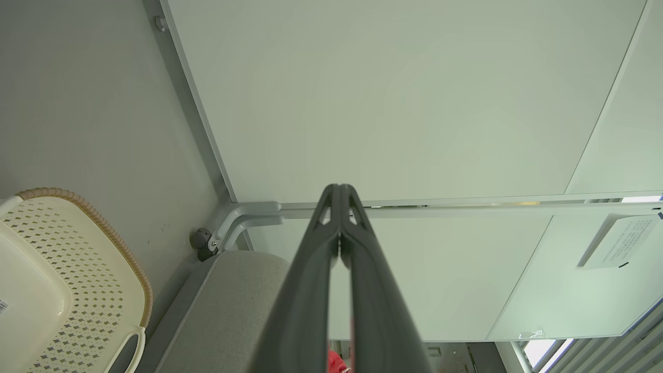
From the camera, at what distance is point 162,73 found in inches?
26.74

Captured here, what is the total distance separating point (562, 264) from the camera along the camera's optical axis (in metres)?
1.023

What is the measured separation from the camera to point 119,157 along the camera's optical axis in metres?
0.546

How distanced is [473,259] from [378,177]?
0.579m

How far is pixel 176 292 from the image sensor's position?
2.319ft

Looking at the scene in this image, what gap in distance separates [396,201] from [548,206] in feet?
1.763

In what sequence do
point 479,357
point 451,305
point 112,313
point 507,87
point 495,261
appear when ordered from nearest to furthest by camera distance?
1. point 112,313
2. point 507,87
3. point 495,261
4. point 451,305
5. point 479,357

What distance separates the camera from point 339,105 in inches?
28.16

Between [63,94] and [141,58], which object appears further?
[141,58]

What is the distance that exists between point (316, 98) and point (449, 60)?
355 millimetres

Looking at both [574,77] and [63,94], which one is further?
[574,77]

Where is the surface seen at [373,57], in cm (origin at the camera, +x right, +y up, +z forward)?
(10.4, 30.7, 64.0)

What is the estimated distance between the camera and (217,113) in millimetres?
743

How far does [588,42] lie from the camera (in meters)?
0.581

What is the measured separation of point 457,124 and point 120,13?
2.922 feet

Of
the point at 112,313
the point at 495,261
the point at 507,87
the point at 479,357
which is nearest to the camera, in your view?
the point at 112,313

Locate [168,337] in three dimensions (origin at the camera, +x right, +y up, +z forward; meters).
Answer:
(-0.364, -0.353, 0.543)

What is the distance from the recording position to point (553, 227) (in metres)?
0.917

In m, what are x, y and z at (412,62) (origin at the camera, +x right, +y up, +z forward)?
(0.203, 0.296, 0.640)

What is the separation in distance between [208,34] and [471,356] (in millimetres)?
5086

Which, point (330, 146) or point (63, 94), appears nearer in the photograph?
point (63, 94)

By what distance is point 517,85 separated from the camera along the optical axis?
652 mm

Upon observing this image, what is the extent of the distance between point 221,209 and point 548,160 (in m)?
1.124
